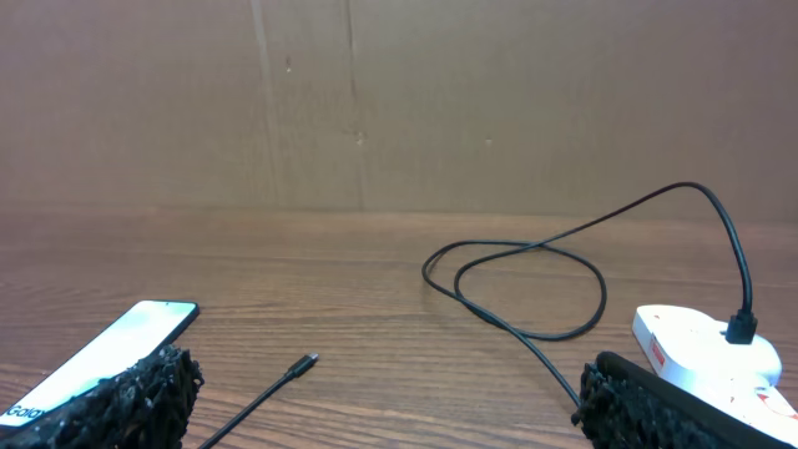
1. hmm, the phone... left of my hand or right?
left
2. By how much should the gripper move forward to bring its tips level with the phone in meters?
0.25 m
